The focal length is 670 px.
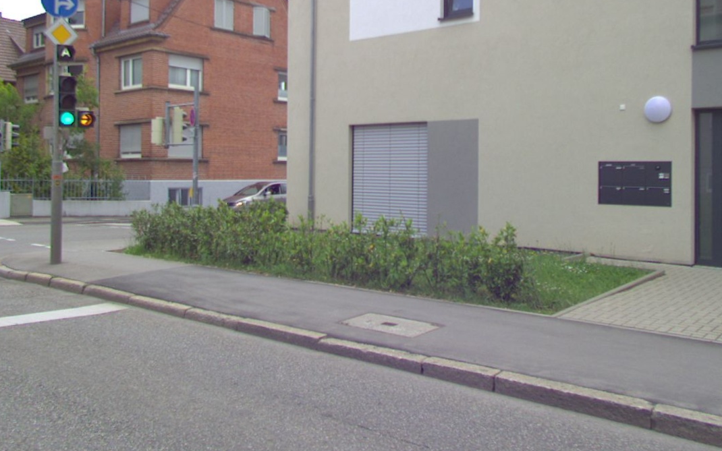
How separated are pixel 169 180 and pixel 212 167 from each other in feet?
7.34

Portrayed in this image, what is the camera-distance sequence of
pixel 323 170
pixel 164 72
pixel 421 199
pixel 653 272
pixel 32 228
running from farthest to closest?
pixel 164 72 > pixel 32 228 > pixel 323 170 > pixel 421 199 > pixel 653 272

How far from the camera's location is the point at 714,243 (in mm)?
10621

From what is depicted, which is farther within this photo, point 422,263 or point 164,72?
point 164,72

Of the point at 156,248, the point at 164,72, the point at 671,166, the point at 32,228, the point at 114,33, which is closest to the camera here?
the point at 671,166

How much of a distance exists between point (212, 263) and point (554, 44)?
690 centimetres

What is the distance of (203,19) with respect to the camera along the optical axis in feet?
93.0

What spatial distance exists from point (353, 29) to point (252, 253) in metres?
6.49

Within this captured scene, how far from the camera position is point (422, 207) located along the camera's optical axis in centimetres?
1389

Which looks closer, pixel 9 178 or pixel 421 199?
pixel 421 199

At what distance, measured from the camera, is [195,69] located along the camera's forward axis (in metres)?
28.5

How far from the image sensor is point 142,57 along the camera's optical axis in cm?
2692

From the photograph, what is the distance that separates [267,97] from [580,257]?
2350 cm

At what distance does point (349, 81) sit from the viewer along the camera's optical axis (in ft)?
48.3

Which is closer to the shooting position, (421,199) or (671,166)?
(671,166)

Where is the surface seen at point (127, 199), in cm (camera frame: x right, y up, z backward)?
(-983, 105, -2800)

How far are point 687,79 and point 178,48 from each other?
2187 cm

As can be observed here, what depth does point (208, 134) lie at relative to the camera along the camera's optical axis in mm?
29000

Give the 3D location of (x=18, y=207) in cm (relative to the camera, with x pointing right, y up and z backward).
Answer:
(-1179, 59, -2281)

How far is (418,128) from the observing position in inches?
545

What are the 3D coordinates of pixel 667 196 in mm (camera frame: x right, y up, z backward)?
(4820, 467, -10814)

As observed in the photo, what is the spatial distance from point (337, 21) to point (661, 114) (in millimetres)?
7256

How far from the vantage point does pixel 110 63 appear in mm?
28335
